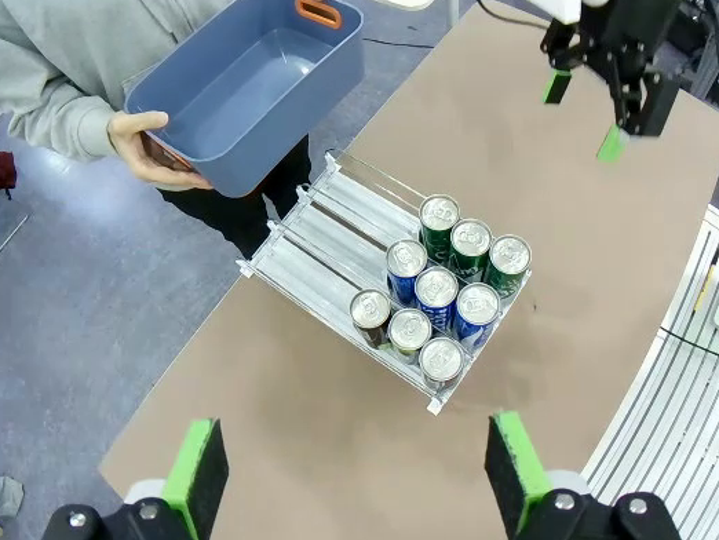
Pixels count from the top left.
estimated depth of the spot at (656, 92): 13 inches
the spot at (654, 26) or the spot at (230, 429) in front: the spot at (654, 26)
distance camera to the spot at (464, 120): 33 inches
sensor-to-spot at (649, 475) distance: 27 inches
depth reading for the spot at (320, 248): 31 inches
